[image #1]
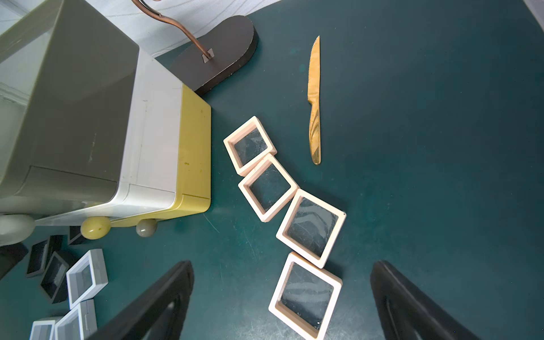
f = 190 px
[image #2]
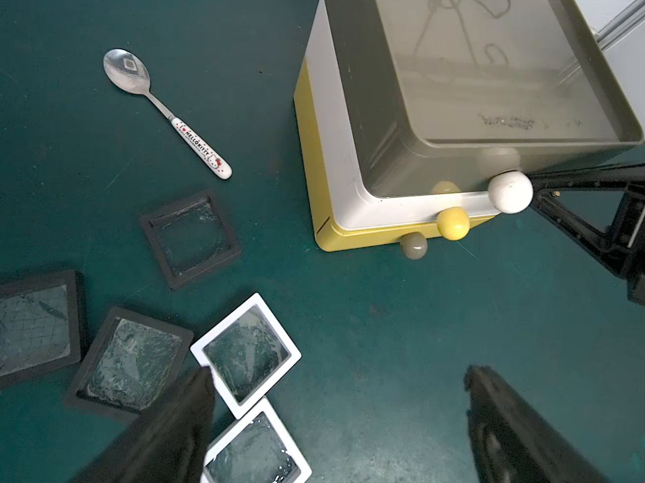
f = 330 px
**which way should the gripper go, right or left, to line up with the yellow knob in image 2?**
right

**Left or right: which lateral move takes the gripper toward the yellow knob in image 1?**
left

